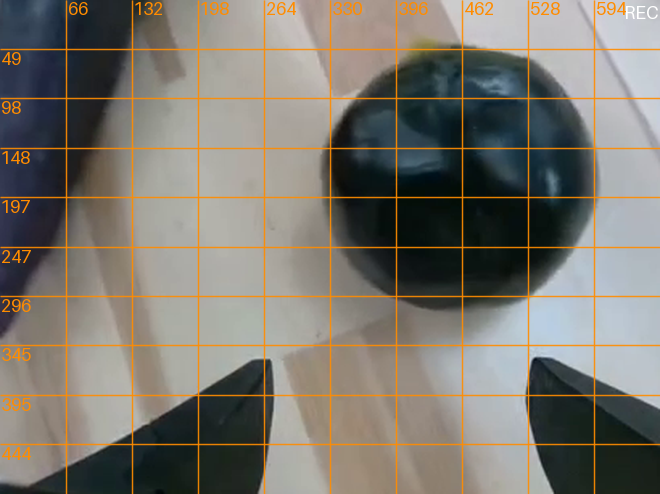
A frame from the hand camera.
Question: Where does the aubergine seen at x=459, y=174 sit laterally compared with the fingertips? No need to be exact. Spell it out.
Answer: right ten millimetres

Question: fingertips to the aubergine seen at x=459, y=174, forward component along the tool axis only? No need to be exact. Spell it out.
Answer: twelve millimetres

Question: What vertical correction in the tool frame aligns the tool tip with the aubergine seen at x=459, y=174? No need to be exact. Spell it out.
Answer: up forty millimetres

